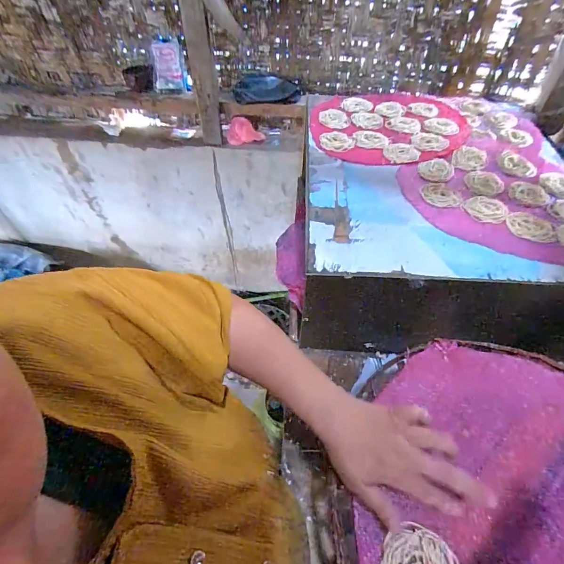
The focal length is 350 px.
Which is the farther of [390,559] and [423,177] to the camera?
[423,177]

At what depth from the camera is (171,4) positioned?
37.89 inches

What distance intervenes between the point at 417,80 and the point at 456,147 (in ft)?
1.57

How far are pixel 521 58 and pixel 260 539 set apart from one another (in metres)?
1.30

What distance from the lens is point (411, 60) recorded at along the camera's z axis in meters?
1.04

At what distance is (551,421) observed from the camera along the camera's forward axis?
418mm

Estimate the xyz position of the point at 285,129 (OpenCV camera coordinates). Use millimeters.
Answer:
(12, -524, 1195)

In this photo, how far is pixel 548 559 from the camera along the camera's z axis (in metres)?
0.34

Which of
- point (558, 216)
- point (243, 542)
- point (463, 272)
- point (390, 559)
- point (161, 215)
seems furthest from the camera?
point (161, 215)

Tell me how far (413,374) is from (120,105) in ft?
3.98

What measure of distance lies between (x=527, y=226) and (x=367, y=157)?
0.32 metres

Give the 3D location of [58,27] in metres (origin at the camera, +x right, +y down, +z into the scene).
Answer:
(-0.649, -0.739, 1.010)

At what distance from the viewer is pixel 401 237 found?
1.866 ft

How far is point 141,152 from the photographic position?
3.859 ft

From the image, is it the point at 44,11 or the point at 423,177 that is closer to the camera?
the point at 423,177

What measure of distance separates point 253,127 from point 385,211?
77.8 centimetres

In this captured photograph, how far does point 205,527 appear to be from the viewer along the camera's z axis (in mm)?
238

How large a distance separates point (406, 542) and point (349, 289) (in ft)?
1.14

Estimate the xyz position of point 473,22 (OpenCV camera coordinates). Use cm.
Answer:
(52.4, -71.0, 95.4)

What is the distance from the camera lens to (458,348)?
0.47 metres

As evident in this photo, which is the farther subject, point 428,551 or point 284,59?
point 284,59

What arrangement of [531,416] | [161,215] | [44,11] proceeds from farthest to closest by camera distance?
[161,215] > [44,11] > [531,416]

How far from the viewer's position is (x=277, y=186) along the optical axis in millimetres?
1220
